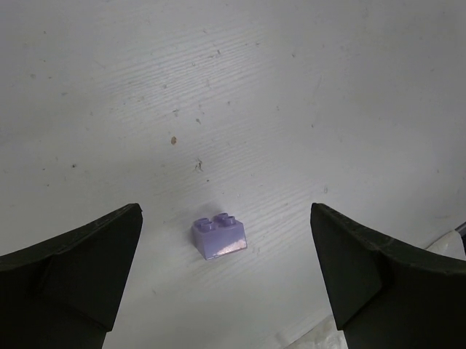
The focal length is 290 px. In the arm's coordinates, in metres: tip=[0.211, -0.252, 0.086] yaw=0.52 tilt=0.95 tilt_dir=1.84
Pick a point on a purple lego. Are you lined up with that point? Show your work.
Purple lego: at (219, 236)
Going straight down, the gripper lands at: (195, 201)
Offset right in the image: about 0.011 m
Offset up in the image: about -0.023 m
Image right, in the arm's axes = (cos(yaw), sin(yaw)) = (cos(0.52), sin(0.52)) = (0.868, 0.497)
Image up, in the arm's axes = (-sin(yaw), cos(yaw)) = (-0.497, 0.868)
Move = offset right * image right + offset up * image up = 0.011 * (0.868, 0.497) + (-0.023) * (-0.497, 0.868) = (0.021, -0.014) m
New position = tip + move = (0.211, -0.252) + (0.021, -0.014) = (0.232, -0.266) m
Length of the move = sqrt(0.021^2 + (-0.014)^2) = 0.025 m
Lined up (within 0.02 m)? 0.025 >= 0.02, so no
